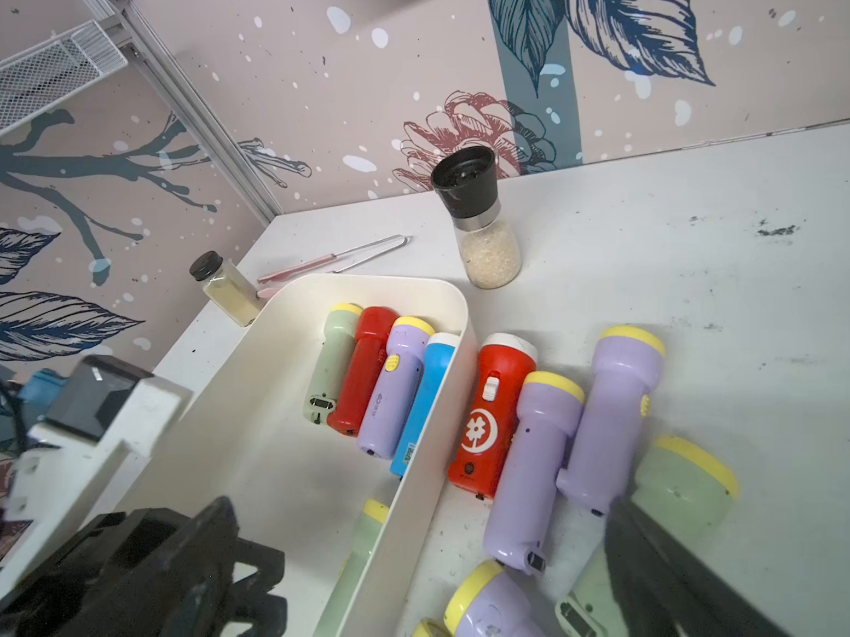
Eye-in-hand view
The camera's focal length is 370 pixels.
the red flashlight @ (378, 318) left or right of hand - left
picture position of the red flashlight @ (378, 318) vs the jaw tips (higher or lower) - higher
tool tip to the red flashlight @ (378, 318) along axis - 27.4 cm
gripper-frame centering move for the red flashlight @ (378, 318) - left by 4.7 cm, down by 9.5 cm
